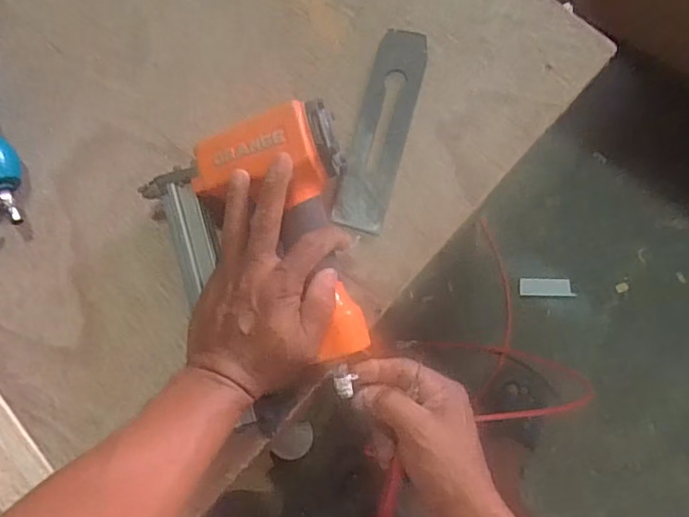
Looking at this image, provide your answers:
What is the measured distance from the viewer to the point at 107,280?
46.5cm

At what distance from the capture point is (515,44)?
16.93 inches

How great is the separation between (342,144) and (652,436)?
3.415 ft

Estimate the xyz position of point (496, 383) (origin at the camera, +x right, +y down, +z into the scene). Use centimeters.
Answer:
(32.5, 26.5, 112.2)

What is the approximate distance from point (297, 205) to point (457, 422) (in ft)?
0.662

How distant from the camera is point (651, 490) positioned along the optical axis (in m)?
1.105

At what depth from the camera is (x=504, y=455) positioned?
3.657 feet

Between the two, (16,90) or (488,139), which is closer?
(488,139)

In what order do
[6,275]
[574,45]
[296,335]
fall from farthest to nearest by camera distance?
[6,275] → [574,45] → [296,335]

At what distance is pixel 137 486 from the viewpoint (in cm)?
26.8

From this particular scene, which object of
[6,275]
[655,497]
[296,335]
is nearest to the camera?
[296,335]

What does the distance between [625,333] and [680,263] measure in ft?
0.604

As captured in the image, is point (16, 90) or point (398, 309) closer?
point (16, 90)

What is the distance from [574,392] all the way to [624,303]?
0.708ft

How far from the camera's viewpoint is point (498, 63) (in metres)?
0.432

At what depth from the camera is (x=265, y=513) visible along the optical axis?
4.016ft

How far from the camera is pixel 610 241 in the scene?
3.709 ft

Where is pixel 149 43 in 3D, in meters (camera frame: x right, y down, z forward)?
(-0.177, -0.196, 0.479)

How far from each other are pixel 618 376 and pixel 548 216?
1.204 ft

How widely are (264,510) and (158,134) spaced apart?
3.376 ft

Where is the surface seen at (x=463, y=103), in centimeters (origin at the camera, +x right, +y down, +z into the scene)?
(9.8, -12.8, 43.4)

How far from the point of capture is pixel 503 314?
1.148m

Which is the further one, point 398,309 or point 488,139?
point 398,309
